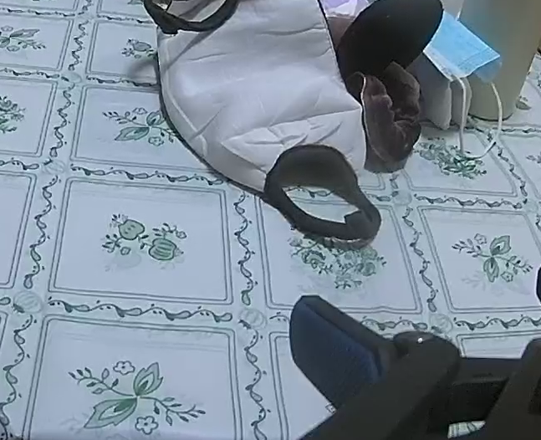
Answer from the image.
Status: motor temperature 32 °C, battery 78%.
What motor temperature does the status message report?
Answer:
32 °C
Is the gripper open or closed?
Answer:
Open
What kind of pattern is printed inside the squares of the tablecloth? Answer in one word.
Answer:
Floral
what is distance of point x=12, y=283 to the camera
Give it in cm.
Answer:
26.1 cm
From where this photo was taken, how far away is the dark purple velvet scrunchie @ x=391, y=115 in cm?
Answer:
36.8 cm
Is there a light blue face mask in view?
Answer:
Yes
Pick the nearer of point x=53, y=63 and point x=318, y=284.
Answer:
point x=318, y=284
